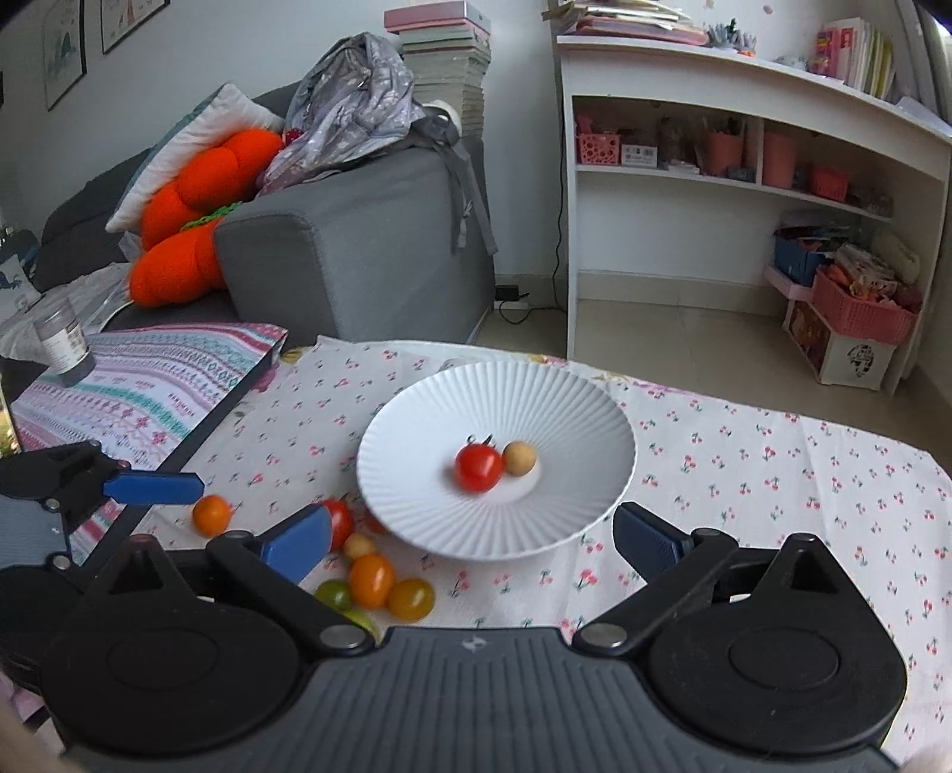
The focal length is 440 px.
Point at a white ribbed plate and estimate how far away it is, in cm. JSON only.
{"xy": [416, 416], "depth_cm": 38.6}
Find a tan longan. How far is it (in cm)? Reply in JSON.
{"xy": [519, 458], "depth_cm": 34.3}
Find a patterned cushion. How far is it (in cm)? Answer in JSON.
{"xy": [149, 380], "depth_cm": 42.7}
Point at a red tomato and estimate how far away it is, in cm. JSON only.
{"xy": [479, 467], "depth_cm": 33.1}
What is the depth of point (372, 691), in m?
0.045
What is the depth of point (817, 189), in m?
0.799
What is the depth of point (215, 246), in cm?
51.6
